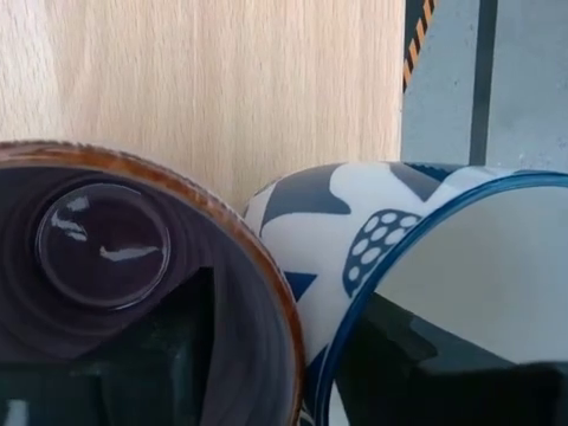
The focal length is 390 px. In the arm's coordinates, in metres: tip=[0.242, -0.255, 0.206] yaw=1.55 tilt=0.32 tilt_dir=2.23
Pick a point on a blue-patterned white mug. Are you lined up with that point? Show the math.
Blue-patterned white mug: at (476, 243)
Where the gripper would land: (270, 280)
Gap right in the picture ≈ 0.062 m
Gap up in the picture ≈ 0.009 m
Picture right, in the arm's axes = (cos(yaw), sin(yaw)) = (cos(1.55), sin(1.55)) = (0.021, 1.000)
Picture up, in the arm's axes = (-sin(yaw), cos(yaw)) = (-1.000, 0.021)
Move = gap right * picture right + gap up * picture up = 0.062 * (0.021, 1.000) + 0.009 * (-1.000, 0.021) = (-0.008, 0.062) m
Target = tip + move = (0.242, -0.255) + (-0.008, 0.062) = (0.234, -0.193) m
Distance to move = sqrt((-0.008)^2 + 0.062^2) = 0.063 m
Lined up (within 0.02 m)? 0.063 >= 0.02, so no
